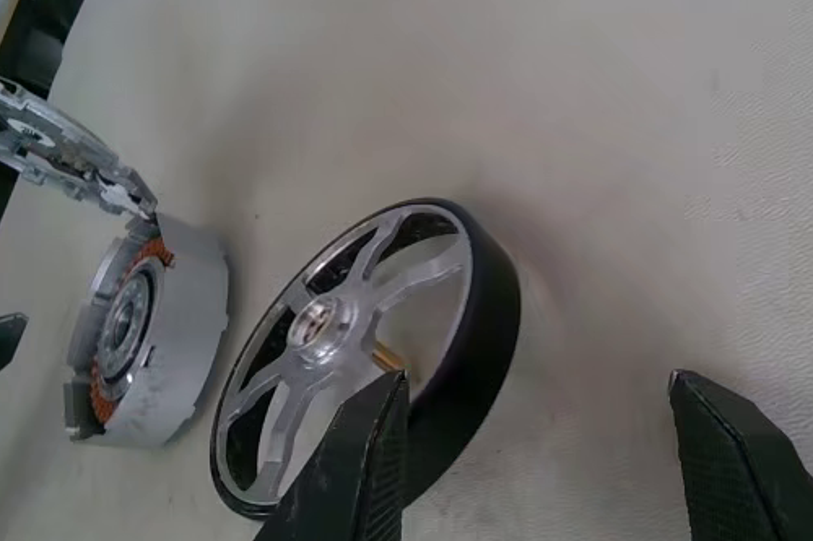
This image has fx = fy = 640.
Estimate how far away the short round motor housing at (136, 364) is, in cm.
22.8
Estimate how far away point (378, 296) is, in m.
0.141
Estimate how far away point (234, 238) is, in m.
0.252
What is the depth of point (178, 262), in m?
0.224
